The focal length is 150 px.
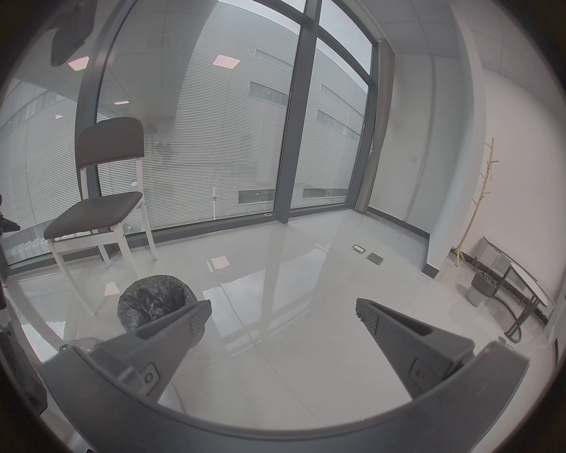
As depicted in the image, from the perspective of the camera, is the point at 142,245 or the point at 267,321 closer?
the point at 267,321

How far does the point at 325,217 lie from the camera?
5.807 feet

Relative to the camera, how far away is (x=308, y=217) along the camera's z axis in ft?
5.553

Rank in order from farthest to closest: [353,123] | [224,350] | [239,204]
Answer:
[353,123] → [239,204] → [224,350]

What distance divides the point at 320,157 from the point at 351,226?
0.851 m

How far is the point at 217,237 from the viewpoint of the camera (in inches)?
42.36

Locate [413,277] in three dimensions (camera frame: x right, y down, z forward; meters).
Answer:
(0.983, 0.373, 0.899)

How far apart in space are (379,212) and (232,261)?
2300 millimetres

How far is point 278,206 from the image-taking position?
143.9 centimetres

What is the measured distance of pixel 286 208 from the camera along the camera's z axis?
1433 millimetres

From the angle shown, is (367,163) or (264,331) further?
(367,163)

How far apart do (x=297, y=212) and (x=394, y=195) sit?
5.177 feet

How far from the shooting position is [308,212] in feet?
5.841

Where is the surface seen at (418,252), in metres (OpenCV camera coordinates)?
(1.415, 0.258, 1.260)

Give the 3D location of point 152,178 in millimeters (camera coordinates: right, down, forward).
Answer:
(-842, -323, 775)

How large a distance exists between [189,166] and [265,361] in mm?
1154

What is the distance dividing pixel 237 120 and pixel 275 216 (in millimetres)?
908

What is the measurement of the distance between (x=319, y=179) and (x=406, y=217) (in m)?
1.497

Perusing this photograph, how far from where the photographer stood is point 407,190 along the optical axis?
5.948 ft

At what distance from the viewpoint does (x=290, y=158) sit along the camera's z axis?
124.9 cm

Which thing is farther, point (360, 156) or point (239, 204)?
point (360, 156)

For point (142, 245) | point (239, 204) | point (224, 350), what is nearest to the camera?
point (224, 350)

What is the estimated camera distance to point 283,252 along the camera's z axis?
102.4 centimetres
